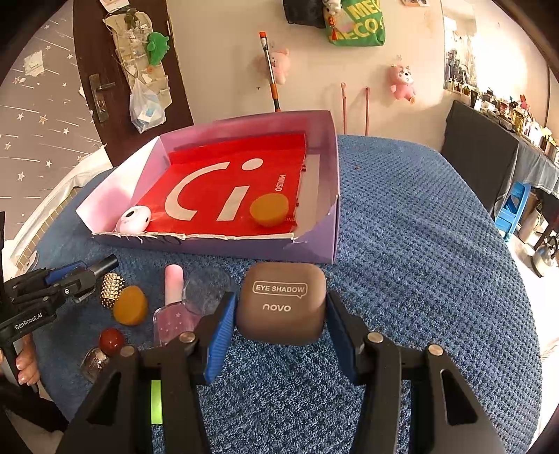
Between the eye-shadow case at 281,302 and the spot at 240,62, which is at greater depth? The spot at 240,62.
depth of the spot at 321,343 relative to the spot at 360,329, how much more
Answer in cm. 5.0 cm.
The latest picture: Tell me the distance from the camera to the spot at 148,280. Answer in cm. 18.3 cm.
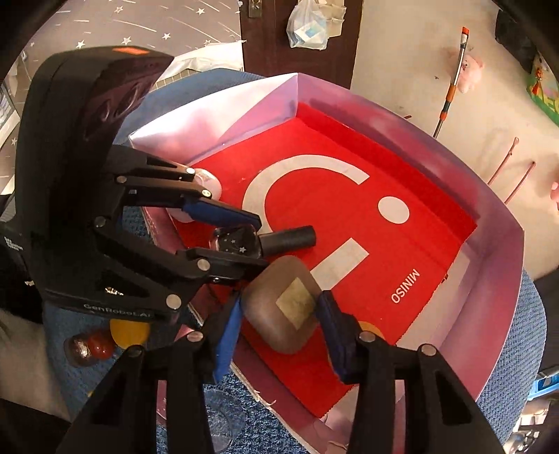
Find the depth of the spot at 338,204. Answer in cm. 18.8 cm.
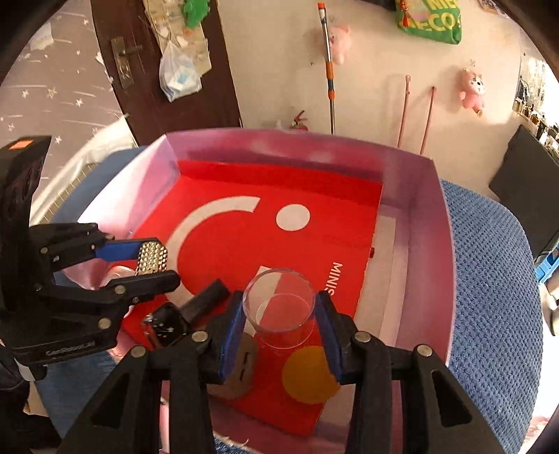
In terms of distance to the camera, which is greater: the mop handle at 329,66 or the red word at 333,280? The mop handle.
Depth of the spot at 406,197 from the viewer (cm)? 17.7 cm.
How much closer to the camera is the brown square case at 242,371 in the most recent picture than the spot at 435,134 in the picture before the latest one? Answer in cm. 64.6 cm.
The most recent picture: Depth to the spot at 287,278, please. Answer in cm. 12.3 cm.
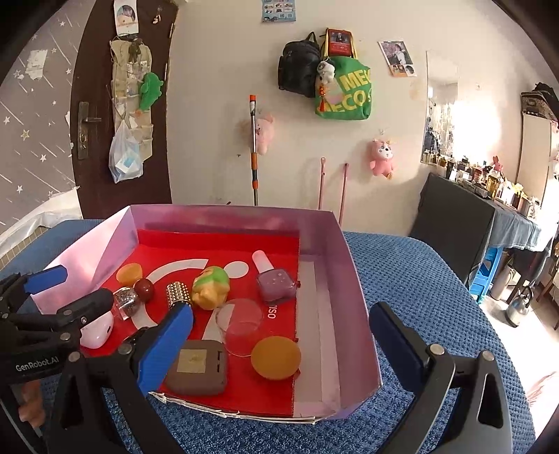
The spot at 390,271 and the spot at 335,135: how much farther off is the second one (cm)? 88.1 cm.
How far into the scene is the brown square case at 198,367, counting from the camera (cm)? 12.9 cm.
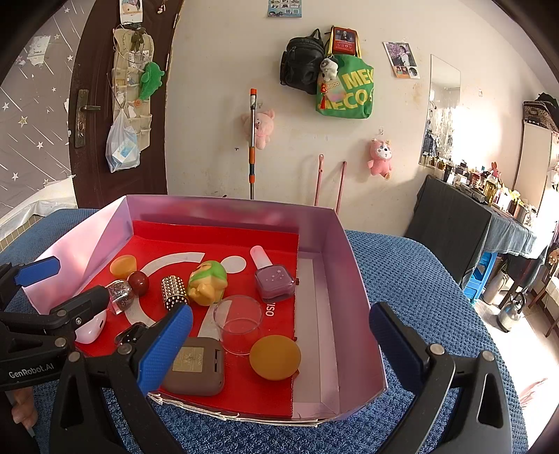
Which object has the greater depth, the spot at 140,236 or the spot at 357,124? The spot at 357,124.
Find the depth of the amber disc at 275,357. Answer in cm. 14.0 cm.
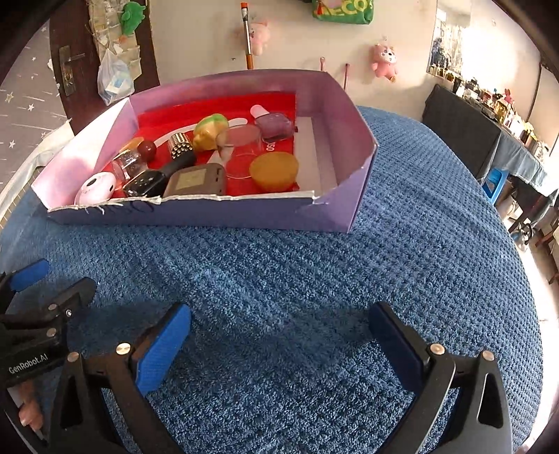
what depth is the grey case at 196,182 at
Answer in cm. 14.5 cm.
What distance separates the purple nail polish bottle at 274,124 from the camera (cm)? 19.9 cm.
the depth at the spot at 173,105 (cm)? 24.7 cm.
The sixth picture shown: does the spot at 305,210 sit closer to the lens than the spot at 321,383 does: No.
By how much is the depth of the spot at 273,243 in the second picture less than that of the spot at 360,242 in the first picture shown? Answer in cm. 3.1 cm.
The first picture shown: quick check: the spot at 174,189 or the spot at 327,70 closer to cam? The spot at 174,189.
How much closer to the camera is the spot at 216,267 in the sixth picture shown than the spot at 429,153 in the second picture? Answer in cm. 2.7 cm.
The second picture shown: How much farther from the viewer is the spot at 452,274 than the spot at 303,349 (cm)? 2.1 cm.
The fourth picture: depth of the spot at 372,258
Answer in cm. 30.3 cm.
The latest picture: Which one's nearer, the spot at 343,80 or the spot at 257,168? The spot at 257,168.
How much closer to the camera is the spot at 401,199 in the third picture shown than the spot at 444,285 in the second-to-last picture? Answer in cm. 6.6 cm.
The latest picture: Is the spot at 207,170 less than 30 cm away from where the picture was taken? Yes.
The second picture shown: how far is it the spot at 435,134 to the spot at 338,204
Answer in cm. 105.7 cm.
